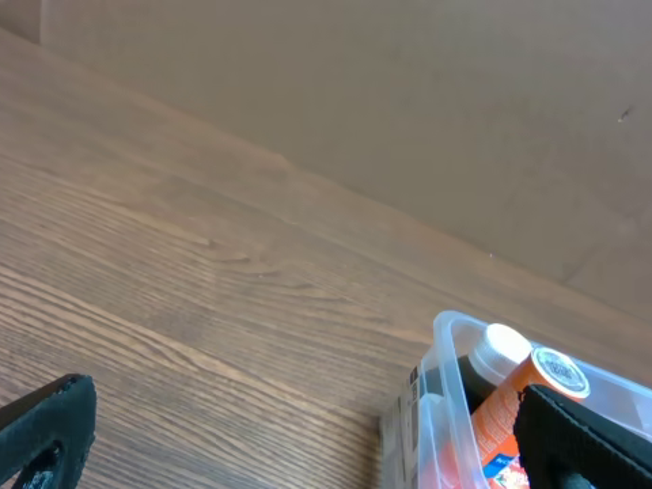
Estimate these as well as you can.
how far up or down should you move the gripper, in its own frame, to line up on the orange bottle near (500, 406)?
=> 9.1 centimetres down.
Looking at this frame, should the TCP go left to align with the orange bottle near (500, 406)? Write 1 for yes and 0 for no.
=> 0
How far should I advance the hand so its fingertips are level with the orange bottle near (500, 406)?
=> ~8.5 centimetres.
